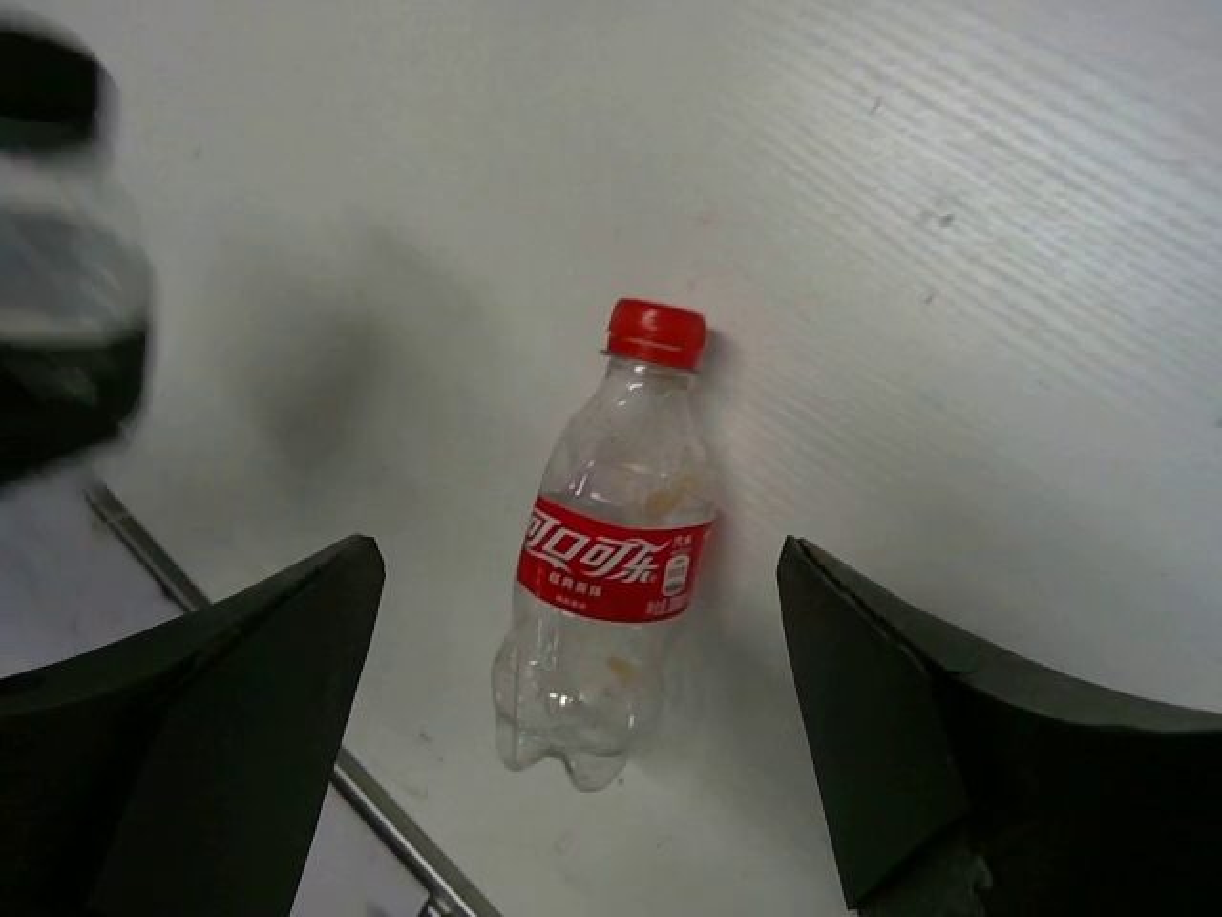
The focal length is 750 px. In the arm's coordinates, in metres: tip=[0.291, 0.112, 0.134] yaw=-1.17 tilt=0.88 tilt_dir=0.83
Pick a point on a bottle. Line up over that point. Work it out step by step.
Bottle: at (625, 507)
Spot straight below the gripper: (752, 485)
Gap right in the image ≈ -0.023 m
Gap up in the image ≈ -0.002 m
Image right, in the arm's axes = (cos(yaw), sin(yaw)) = (cos(-1.17), sin(-1.17)) = (0.390, -0.921)
Image up, in the arm's axes = (-sin(yaw), cos(yaw)) = (0.921, 0.390)
Move = gap right × image right + gap up × image up = -0.023 × (0.390, -0.921) + (-0.002) × (0.921, 0.390) = (-0.011, 0.020) m
Target = tip + move = (0.291, 0.112) + (-0.011, 0.020) = (0.280, 0.132) m
Distance to move = √((-0.011)² + 0.020²) = 0.023 m
Lined up to begin with (within 0.02 m)? 0.023 ≥ 0.02, so no
